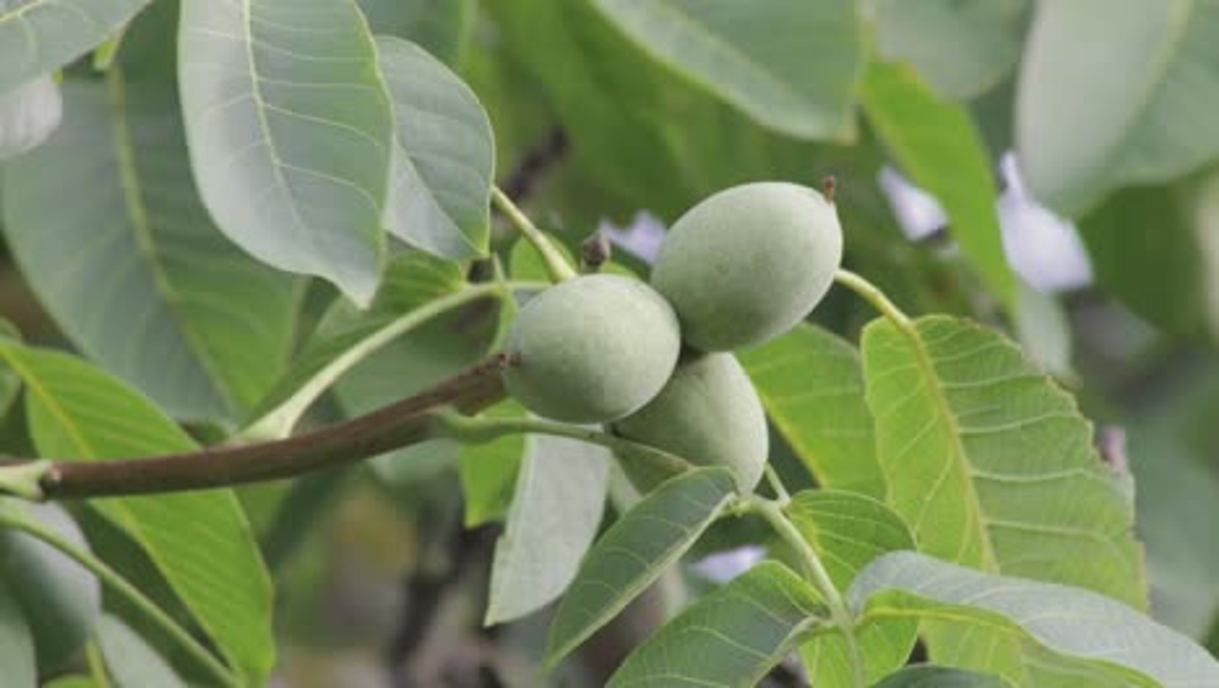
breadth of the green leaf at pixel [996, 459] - 56 millimetres
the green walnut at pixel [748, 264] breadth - 37 millimetres
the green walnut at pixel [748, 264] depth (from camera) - 824 millimetres
